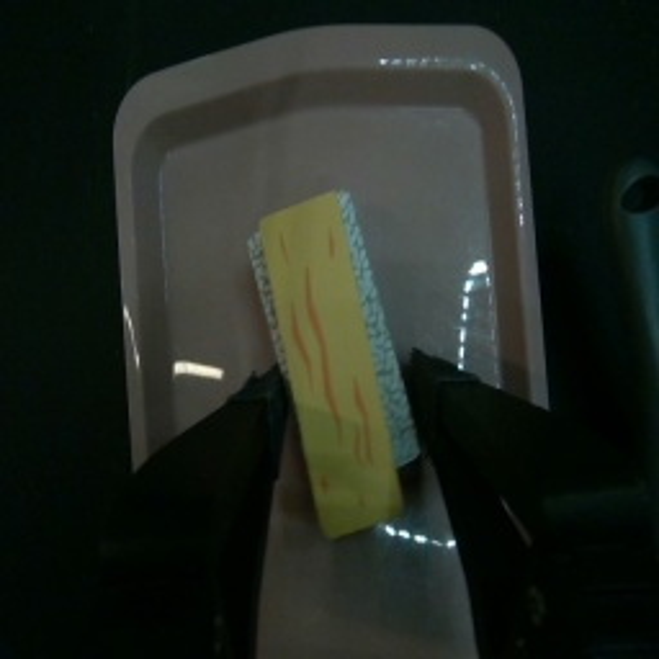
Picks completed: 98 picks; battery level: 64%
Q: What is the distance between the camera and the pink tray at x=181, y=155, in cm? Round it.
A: 14
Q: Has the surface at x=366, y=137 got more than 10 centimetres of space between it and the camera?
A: yes
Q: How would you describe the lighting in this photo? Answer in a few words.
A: Dim, with a few bright reflections
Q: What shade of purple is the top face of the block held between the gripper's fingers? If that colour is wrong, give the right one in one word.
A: Yellow
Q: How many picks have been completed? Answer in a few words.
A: 98 picks
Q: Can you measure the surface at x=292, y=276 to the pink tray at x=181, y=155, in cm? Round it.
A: 6
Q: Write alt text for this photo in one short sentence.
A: Dark gripper fingers hold a yellow block with orange-red streaks over a pale tray.
